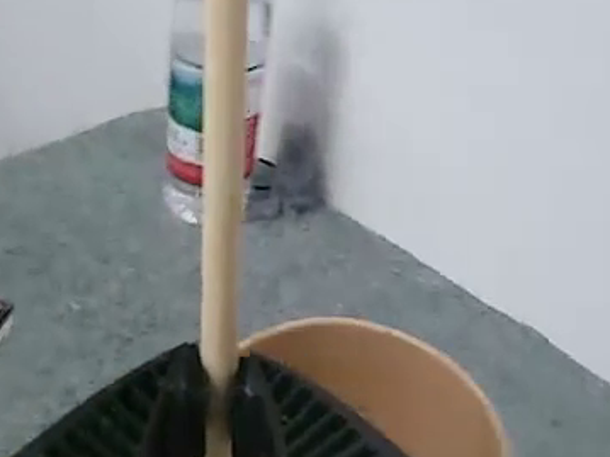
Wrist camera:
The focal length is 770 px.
Q: is point (284, 89) nearer to camera compared to point (609, 82)
A: No.
Q: Estimate the distance that separates point (542, 36) and point (267, 203). (Unit: cm)
A: About 21.9 centimeters.
Q: Tell me how far into the scene point (542, 36) sits, measured from the camera. (Unit: cm)
A: About 40.7 centimeters.
Q: Which is the more faraway one, point (62, 157) or point (0, 124)?
A: Point (0, 124).
